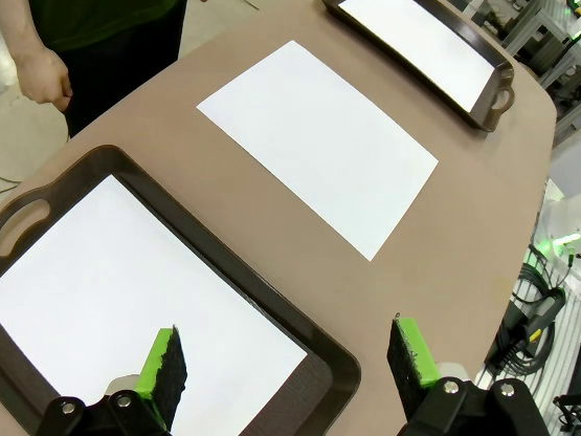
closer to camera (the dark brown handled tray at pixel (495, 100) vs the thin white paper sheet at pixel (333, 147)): The thin white paper sheet.
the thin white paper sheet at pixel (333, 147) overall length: 29 cm.
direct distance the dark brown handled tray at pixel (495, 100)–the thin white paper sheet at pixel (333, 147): 41 cm.
